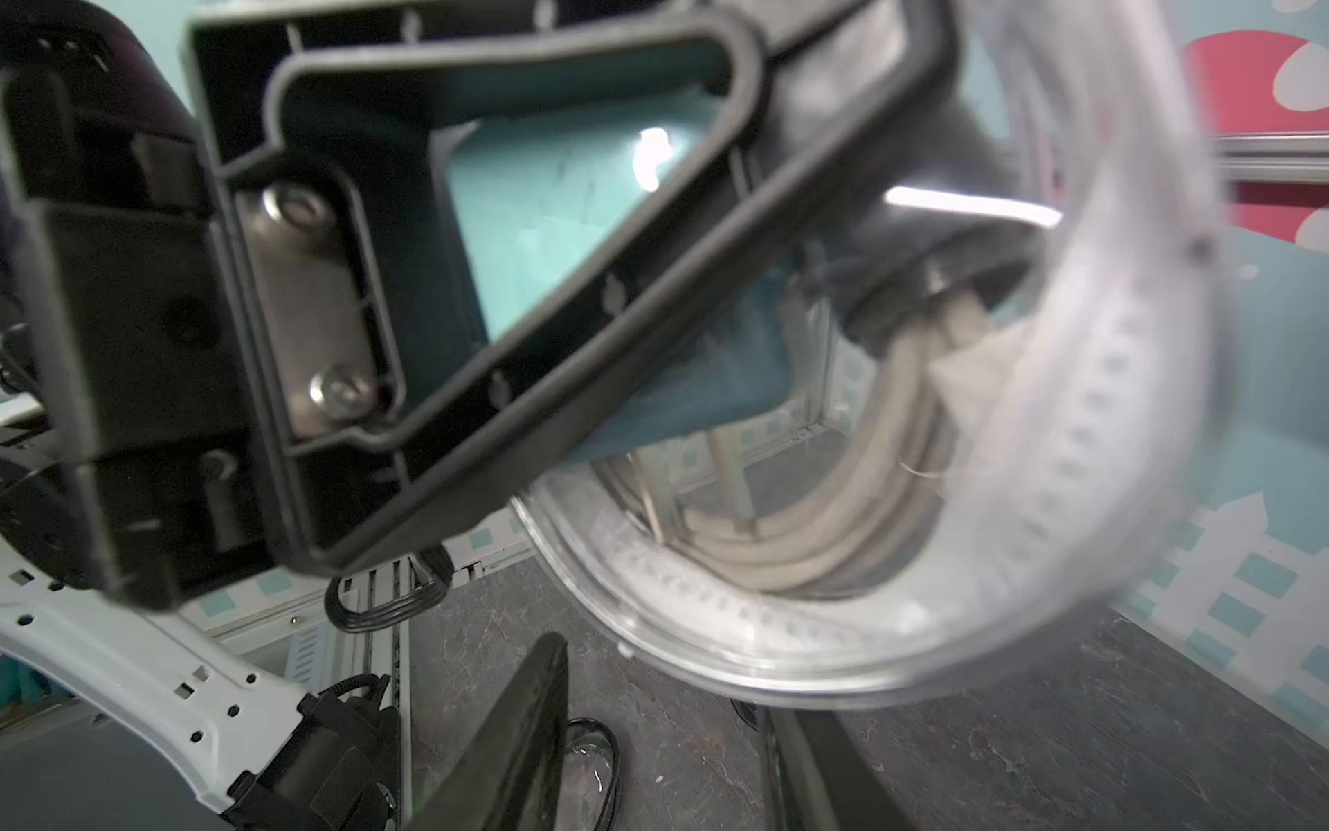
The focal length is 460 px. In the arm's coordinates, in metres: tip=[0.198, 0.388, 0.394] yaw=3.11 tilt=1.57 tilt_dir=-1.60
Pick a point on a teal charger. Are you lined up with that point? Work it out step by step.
Teal charger: at (547, 215)
Where the gripper would land if lowered vertically: (656, 667)
Gap right in the picture ≈ -0.007 m
Gap up in the picture ≈ -0.005 m, ignoring height (the point only appears above the landing spot because of the viewpoint)
Picture right, in the arm's axes = (cos(yaw), sin(yaw)) = (cos(3.11), sin(3.11)) = (-1.000, 0.032)
Picture up, in the arm's axes = (-sin(yaw), cos(yaw)) = (-0.032, -1.000)
Move = gap right × picture right + gap up × picture up = -0.007 × (-1.000, 0.032) + (-0.005) × (-0.032, -1.000) = (0.007, 0.005) m
Target = tip + move = (0.198, 0.388) + (0.007, 0.005) = (0.205, 0.393) m
Distance to move = √(0.007² + 0.005²) = 0.009 m
Lined up (within 0.02 m)? 0.009 < 0.02, so yes
